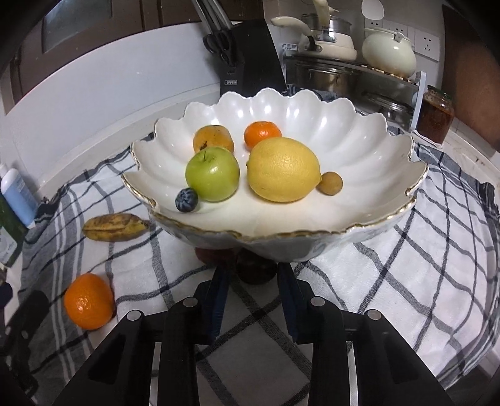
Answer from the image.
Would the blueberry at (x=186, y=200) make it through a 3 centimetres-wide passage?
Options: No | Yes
Yes
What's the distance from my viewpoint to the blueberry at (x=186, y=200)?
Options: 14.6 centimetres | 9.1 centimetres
14.6 centimetres
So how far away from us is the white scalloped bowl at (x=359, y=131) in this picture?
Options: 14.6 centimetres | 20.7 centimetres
20.7 centimetres
